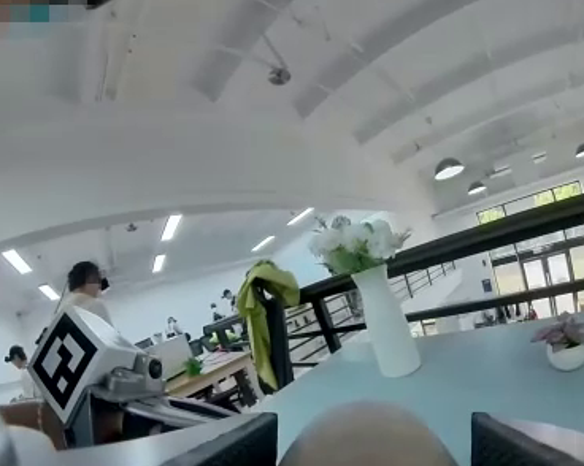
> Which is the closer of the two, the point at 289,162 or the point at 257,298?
the point at 257,298
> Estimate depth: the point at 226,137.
3.05 metres
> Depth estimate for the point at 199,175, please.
2.77 metres
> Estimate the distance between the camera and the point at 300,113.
3.65 metres
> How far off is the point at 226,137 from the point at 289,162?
0.94 metres
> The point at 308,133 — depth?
3.90 metres
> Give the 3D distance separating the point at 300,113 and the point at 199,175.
1.80 metres
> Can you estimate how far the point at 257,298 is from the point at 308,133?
3.44 metres
